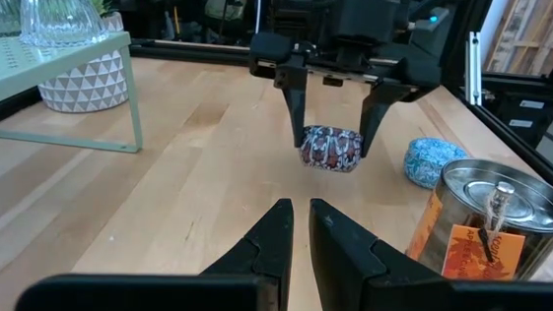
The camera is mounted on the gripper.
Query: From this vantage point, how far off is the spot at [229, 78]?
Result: Around 0.655 m.
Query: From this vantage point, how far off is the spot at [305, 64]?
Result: Around 0.322 m.
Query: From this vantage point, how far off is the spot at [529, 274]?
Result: Around 0.205 m.
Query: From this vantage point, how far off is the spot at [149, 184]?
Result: Around 0.339 m.
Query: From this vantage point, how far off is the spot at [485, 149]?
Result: Around 0.464 m.
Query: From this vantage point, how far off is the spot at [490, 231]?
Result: Around 0.197 m.
